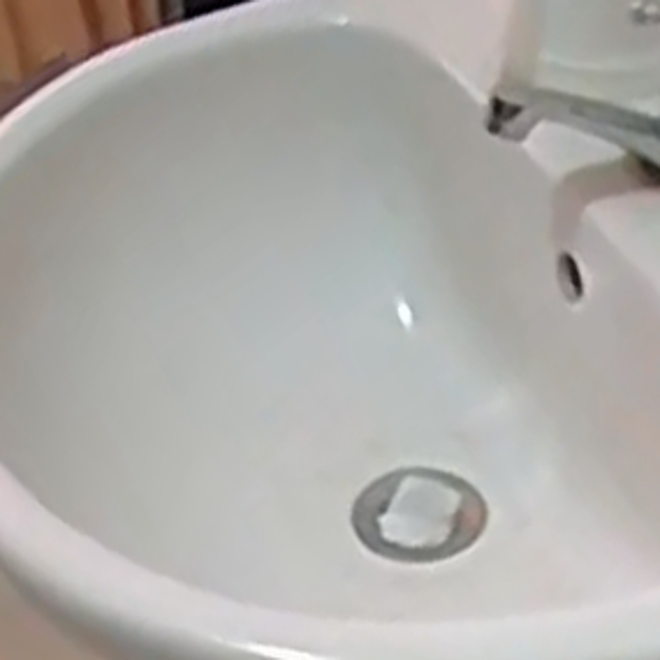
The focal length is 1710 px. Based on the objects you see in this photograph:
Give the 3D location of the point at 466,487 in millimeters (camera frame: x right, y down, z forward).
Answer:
(67, 78, 846)

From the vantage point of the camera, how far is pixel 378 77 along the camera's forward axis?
87.3cm

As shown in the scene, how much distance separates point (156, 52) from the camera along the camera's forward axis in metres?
0.871

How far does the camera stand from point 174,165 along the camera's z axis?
863 mm

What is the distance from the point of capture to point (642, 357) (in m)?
0.751

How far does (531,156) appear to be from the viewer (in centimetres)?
78.9

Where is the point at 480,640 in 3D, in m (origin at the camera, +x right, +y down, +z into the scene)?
(0.050, 0.104, 0.572)

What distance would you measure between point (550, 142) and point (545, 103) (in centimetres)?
6.6

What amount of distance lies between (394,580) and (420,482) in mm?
61

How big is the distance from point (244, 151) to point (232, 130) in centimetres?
1.3

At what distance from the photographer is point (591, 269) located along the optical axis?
77.3 cm

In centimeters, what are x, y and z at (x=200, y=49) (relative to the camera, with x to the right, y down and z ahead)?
(-6.6, -14.2, 86.8)

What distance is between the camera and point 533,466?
2.694ft

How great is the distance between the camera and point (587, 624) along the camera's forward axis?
57.2cm

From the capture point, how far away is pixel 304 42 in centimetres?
86.9
